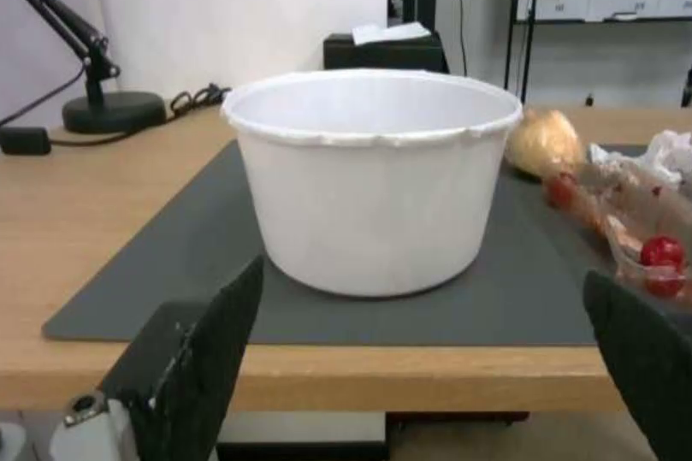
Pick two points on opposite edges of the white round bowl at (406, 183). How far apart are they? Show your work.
Real span ≈ 17.5 cm
Endpoints: (249, 183), (494, 183)
Span in pixels = 494 - 249 = 245 px
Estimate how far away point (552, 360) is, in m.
0.269
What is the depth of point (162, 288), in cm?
31.3
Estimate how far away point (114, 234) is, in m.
0.382
